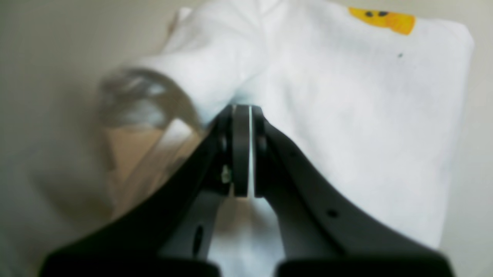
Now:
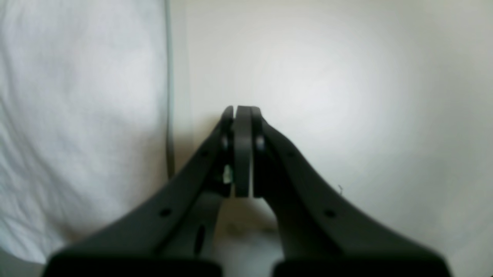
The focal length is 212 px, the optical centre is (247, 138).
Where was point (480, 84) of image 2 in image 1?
out of view
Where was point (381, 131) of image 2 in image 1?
out of view
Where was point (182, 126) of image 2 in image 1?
[421, 230]
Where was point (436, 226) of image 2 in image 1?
out of view
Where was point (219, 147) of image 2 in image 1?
on the gripper
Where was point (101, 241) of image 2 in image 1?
on the gripper
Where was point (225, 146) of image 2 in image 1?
on the gripper
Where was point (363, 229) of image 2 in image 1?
on the gripper
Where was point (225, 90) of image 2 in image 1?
[474, 206]
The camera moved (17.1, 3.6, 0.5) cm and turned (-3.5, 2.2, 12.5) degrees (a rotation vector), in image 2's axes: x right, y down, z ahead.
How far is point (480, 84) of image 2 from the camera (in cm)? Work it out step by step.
In image 1: out of view, so can't triangulate
Depth by eye ~ 13.9 cm
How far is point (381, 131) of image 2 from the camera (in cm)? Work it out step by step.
In image 1: out of view, so can't triangulate
Depth by eye ~ 14.4 cm
